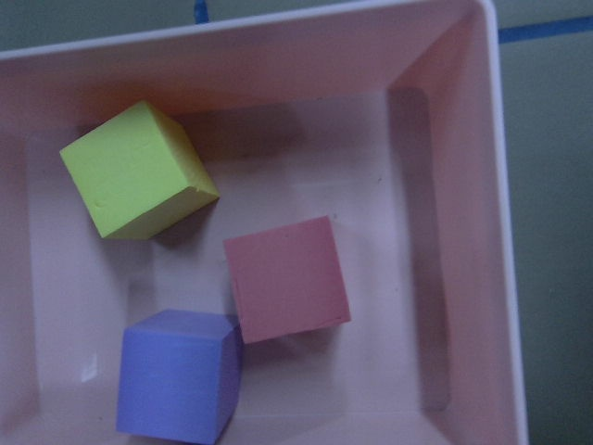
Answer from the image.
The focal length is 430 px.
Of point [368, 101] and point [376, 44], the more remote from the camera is point [368, 101].
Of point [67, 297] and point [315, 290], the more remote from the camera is point [67, 297].
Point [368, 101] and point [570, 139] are 14 cm apart.
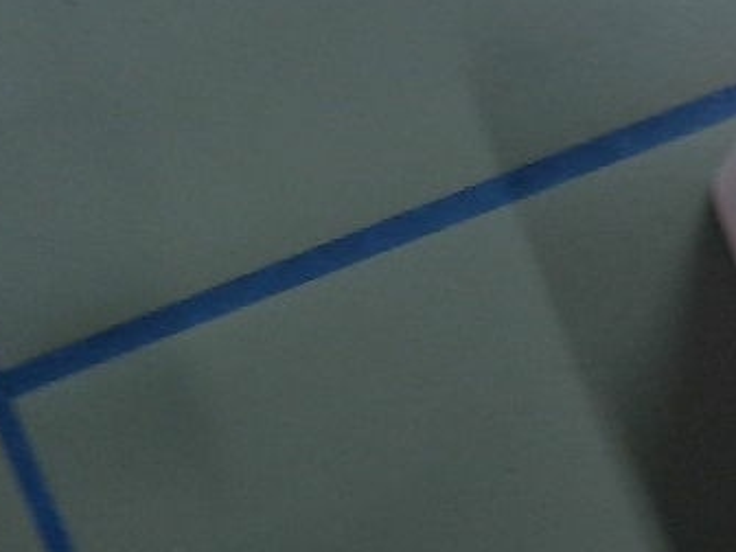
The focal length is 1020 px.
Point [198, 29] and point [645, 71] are 15 cm apart.
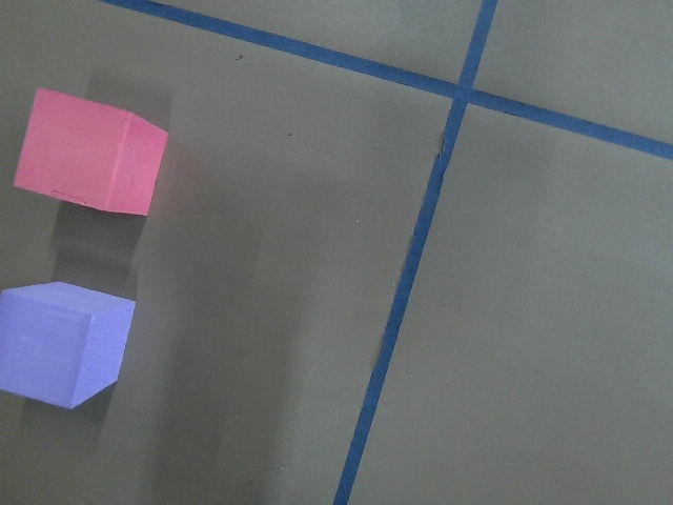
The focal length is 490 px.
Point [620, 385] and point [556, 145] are 17 cm apart.
